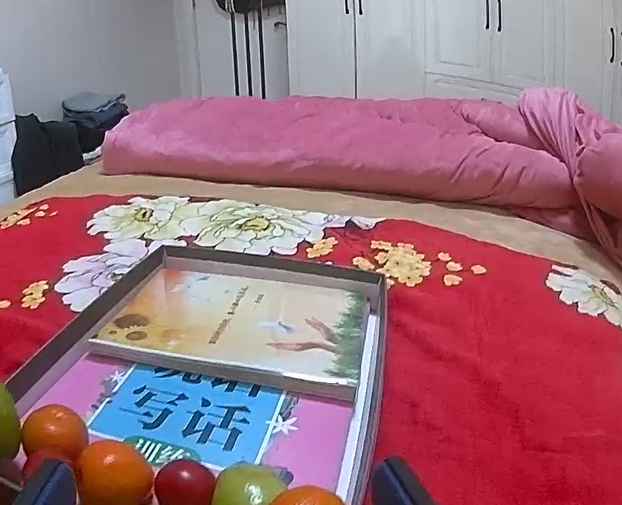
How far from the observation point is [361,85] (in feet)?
8.417

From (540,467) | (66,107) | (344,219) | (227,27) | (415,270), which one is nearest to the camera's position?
(540,467)

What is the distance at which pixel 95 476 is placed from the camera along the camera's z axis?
0.171 meters

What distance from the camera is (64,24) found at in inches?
77.67

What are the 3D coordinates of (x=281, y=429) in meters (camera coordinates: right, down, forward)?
(-0.016, 0.107, 0.259)

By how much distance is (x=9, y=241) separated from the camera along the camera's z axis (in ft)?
1.641

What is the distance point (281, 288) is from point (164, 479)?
0.790 ft

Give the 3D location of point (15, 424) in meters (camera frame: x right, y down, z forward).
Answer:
(-0.154, 0.086, 0.187)

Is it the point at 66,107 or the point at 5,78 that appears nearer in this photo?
the point at 5,78

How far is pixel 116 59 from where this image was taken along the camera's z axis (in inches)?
97.78

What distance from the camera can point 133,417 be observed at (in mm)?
254

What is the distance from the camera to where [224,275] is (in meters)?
0.425

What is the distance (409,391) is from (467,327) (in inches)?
3.96

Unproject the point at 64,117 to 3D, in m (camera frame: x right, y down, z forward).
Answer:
(-1.254, -0.780, 2.076)

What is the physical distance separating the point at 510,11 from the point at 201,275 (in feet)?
8.608

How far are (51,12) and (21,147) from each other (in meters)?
1.044

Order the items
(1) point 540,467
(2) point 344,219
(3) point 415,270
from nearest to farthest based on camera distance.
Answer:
(1) point 540,467, (3) point 415,270, (2) point 344,219

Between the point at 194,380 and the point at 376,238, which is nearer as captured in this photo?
the point at 194,380

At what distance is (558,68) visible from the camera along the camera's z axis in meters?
2.237

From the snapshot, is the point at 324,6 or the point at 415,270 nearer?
the point at 415,270

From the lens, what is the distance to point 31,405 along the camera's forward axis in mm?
248

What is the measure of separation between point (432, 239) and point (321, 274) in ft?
0.568

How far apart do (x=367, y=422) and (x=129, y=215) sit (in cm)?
43.7
